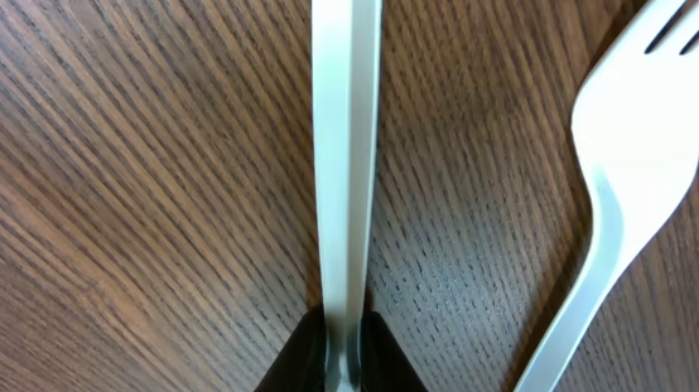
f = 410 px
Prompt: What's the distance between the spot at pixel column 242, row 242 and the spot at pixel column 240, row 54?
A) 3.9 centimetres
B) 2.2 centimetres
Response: A

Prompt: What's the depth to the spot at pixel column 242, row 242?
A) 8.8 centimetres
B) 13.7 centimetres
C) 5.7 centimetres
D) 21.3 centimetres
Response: A

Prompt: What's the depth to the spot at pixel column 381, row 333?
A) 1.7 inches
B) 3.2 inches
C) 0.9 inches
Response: B

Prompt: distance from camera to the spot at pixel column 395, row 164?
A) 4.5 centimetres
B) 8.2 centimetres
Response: B

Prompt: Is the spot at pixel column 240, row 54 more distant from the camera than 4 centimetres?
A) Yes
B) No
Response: A

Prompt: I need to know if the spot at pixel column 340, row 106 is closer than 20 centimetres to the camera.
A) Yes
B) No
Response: A

